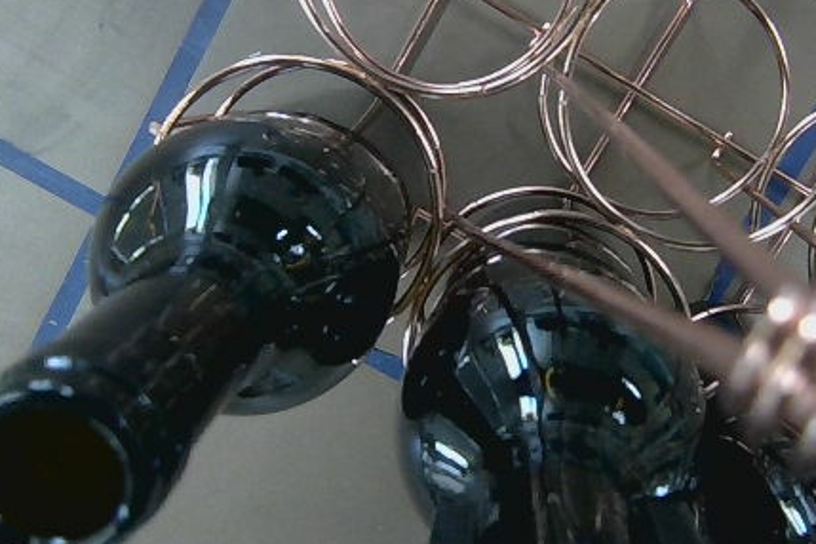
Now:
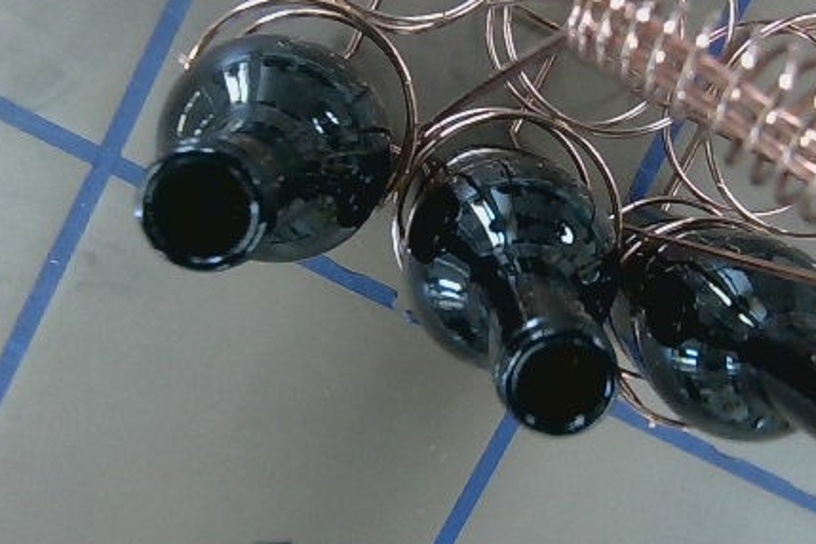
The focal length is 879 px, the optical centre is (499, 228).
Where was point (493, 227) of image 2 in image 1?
[523, 385]
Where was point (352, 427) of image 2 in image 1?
[375, 526]
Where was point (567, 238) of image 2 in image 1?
[623, 414]
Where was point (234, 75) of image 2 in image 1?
[199, 174]
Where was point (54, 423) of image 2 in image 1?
hidden
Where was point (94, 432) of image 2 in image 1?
hidden
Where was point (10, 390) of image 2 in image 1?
hidden
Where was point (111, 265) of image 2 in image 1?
hidden
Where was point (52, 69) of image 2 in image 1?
[55, 109]
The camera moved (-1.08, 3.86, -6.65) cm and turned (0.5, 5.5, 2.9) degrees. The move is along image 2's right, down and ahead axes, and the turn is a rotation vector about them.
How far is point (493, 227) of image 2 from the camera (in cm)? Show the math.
Same point in image 1: (523, 385)
Lens distortion: small
Corrected for the turn = (523, 385) rotated by (-0.5, -5.5, -2.9) degrees = (447, 394)
Shift in y = 394 - 227 = 167 px
Pixels from centre = 394 - 228 = 166 px
Depth = (focal length · move down - pixels from centre · move ahead) / shift = (879 · 3.86 - 166 · (-6.65)) / 167 = (3392.94 - (-1103.9)) / 167 = 4496.84 / 167 = 26.9 cm
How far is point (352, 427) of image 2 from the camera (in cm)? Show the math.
Same point in image 1: (375, 526)
Lens distortion: small
Corrected for the turn = (375, 526) rotated by (-0.5, -5.5, -2.9) degrees = (303, 548)
Shift in y = 548 - 427 = 121 px
Pixels from centre = 548 - 228 = 320 px
Depth = (focal length · move down - pixels from centre · move ahead) / shift = (879 · 3.86 - 320 · (-6.65)) / 121 = (3392.94 - (-2128)) / 121 = 5520.94 / 121 = 45.6 cm
